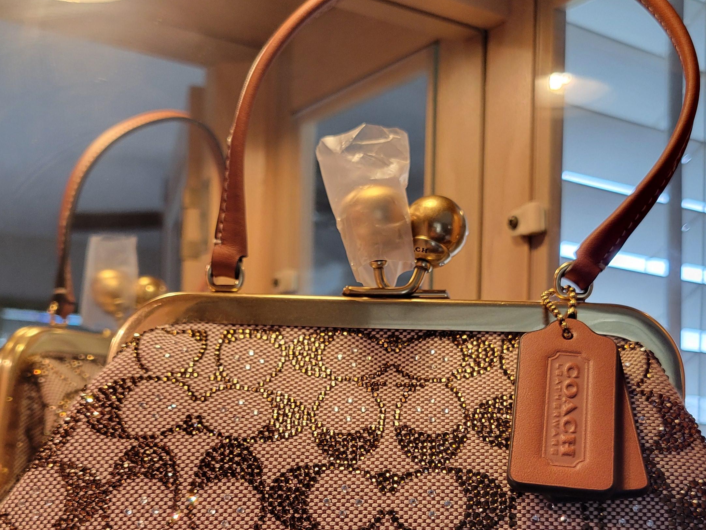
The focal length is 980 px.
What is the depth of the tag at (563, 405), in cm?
29.6
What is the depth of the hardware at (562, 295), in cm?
31.3
